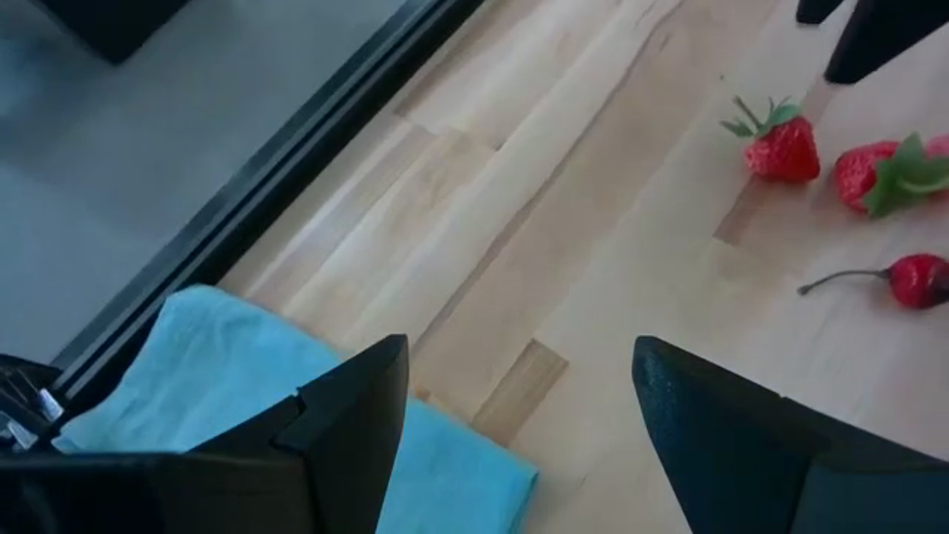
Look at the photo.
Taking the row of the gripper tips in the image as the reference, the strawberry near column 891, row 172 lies above it.
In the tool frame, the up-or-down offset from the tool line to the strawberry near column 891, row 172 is 2.5 cm up.
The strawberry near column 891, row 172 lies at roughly 20.8 cm from the camera.
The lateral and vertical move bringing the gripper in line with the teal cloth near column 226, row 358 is 15.3 cm to the left and 8.2 cm down.
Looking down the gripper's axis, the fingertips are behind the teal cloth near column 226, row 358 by 13.8 cm.
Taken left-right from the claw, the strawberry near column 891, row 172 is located 17.0 cm to the right.
